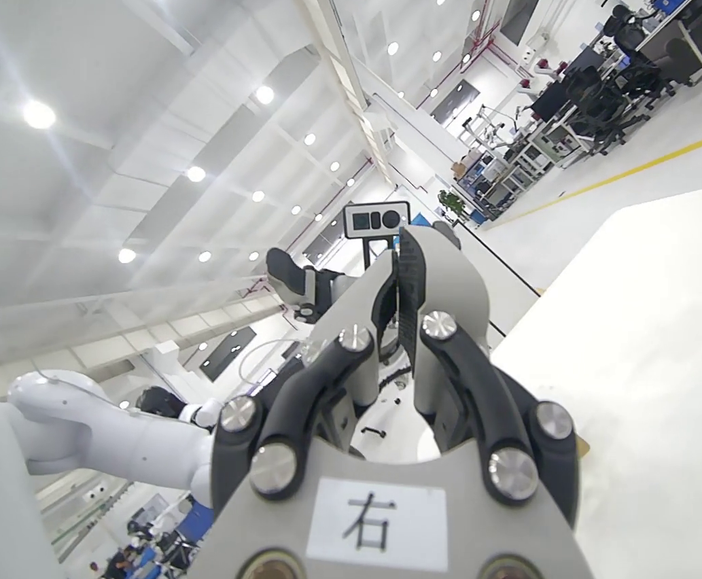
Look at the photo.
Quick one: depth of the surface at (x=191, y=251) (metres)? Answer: 4.960 m
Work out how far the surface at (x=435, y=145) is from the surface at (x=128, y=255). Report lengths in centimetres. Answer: 449.8 cm
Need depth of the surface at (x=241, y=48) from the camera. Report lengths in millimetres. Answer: 2802 mm
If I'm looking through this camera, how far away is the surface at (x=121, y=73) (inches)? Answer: 94.9 in
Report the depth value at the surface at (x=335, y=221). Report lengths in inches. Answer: 252.8 in
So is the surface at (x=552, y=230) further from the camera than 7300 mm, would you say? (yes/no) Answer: no
